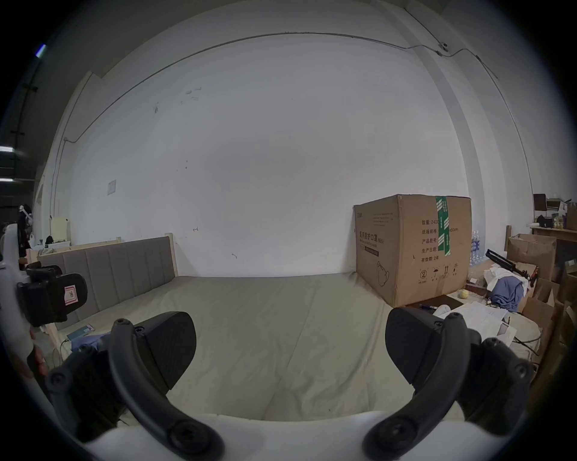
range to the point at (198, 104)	1214 millimeters
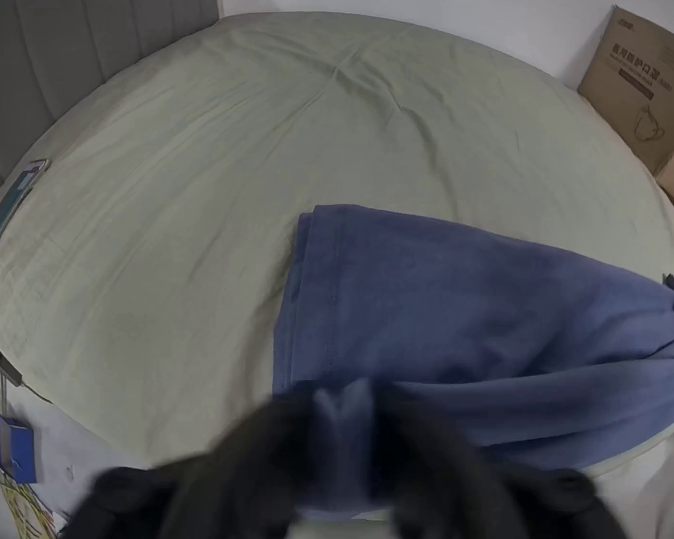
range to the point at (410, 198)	199 millimeters
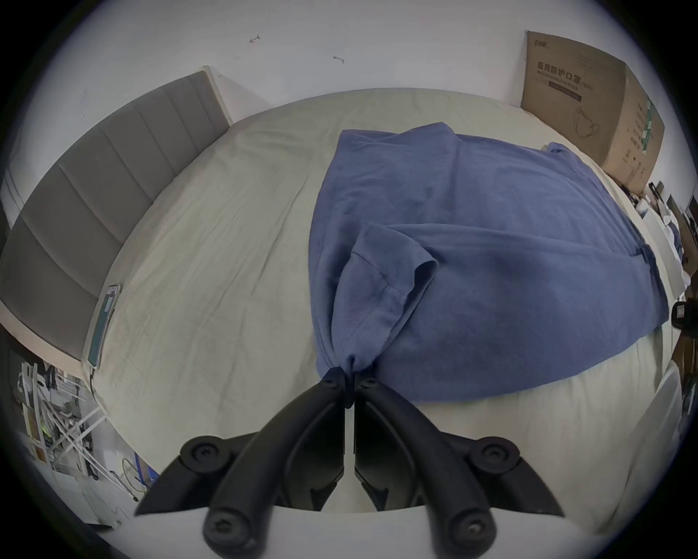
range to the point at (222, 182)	304 millimeters
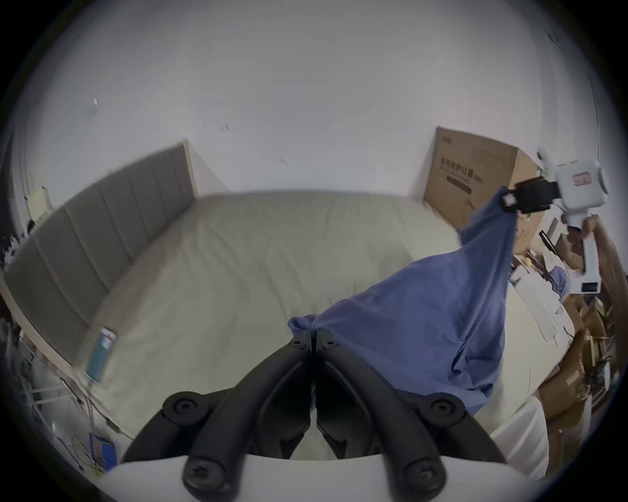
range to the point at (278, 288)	456 millimeters
